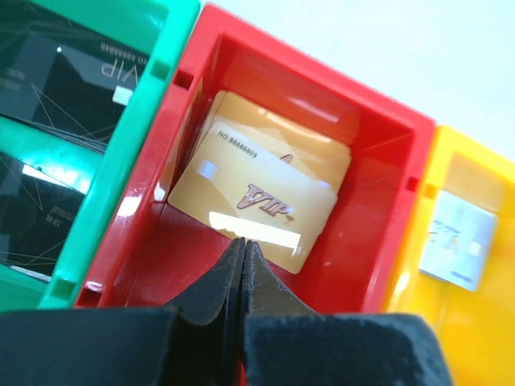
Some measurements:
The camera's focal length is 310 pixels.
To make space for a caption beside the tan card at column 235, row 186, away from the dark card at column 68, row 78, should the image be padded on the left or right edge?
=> right
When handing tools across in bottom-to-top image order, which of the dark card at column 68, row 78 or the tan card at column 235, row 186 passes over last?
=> the dark card
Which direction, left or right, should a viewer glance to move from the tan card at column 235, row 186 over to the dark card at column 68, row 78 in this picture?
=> left
